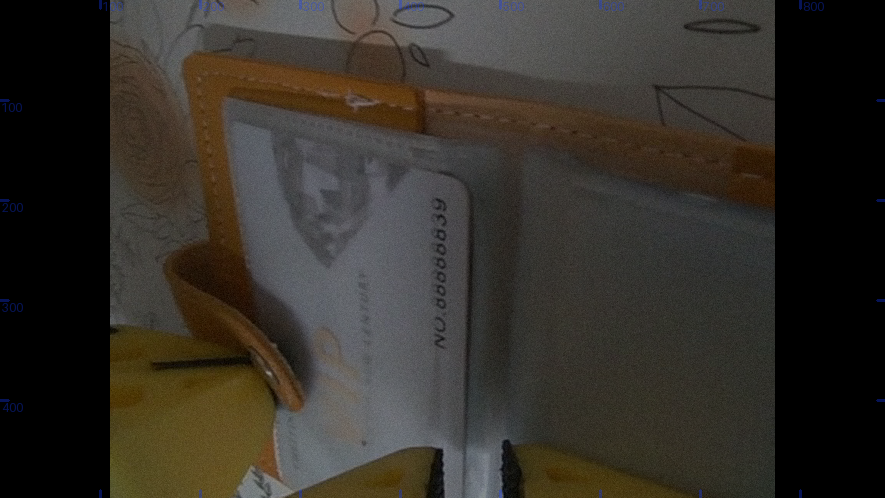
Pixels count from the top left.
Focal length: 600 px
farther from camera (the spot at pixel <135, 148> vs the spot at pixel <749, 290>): The spot at pixel <135, 148>.
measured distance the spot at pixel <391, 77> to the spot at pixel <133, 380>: 0.077 meters.
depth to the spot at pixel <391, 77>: 0.095 meters.
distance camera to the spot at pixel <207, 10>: 0.117 meters.
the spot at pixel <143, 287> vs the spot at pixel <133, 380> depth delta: 0.055 meters.
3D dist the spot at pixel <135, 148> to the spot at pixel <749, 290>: 0.142 meters.
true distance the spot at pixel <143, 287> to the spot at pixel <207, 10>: 0.090 meters.
